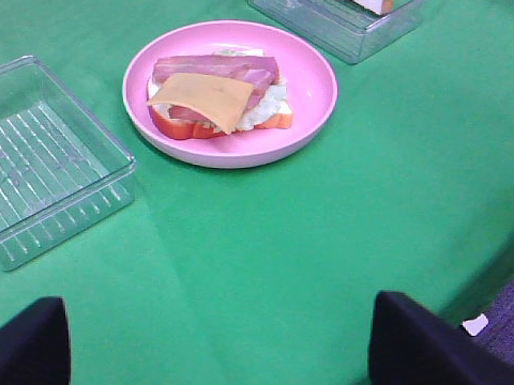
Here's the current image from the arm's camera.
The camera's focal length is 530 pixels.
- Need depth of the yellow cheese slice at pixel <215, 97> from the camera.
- 0.481 meters
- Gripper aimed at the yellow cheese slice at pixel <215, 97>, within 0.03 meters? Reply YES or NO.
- YES
